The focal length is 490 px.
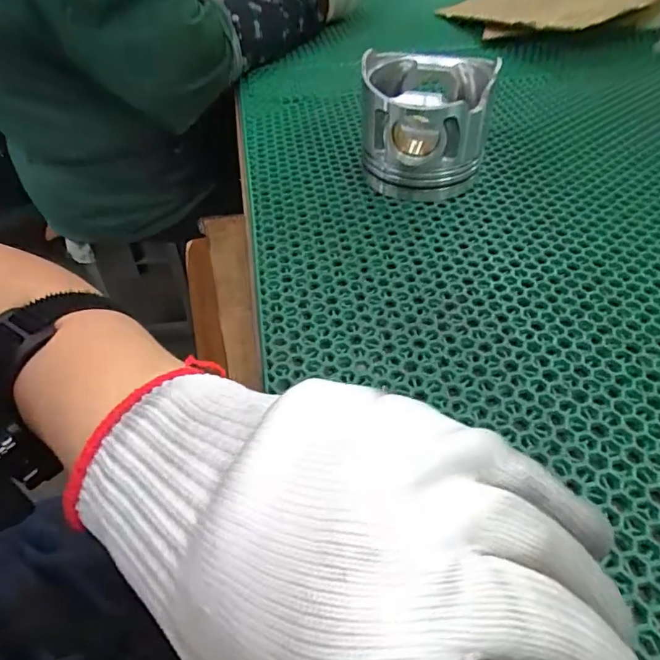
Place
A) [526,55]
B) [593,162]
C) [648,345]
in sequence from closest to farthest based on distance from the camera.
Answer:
[648,345]
[593,162]
[526,55]

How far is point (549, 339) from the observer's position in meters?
0.329

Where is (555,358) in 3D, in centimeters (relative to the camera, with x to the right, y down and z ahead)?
(14.7, 1.8, 31.8)

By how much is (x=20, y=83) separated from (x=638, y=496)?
0.789 meters

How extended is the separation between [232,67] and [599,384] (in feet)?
1.905

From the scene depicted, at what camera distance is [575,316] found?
34.1cm

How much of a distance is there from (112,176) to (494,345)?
2.309 ft

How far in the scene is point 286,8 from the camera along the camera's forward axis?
640 mm

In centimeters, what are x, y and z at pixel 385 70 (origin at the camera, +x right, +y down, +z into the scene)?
(5.1, -23.4, 44.2)

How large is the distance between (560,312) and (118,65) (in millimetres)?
591

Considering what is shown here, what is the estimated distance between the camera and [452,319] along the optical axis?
346 millimetres

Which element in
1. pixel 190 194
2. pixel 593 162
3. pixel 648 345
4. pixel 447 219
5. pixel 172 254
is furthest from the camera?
pixel 172 254

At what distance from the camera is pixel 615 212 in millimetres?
513

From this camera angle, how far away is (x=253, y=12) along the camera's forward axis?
624 millimetres

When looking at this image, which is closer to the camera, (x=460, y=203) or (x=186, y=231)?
(x=460, y=203)

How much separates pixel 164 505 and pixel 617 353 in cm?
30.1

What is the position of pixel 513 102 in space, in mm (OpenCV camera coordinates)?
(224, -277, 596)

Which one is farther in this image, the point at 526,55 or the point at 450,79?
the point at 526,55

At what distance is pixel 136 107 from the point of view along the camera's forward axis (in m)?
0.662

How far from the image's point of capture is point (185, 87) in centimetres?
63.8

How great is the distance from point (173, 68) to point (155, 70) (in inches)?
0.90

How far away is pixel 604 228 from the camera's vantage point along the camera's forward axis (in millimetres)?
501

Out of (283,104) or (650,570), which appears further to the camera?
(283,104)
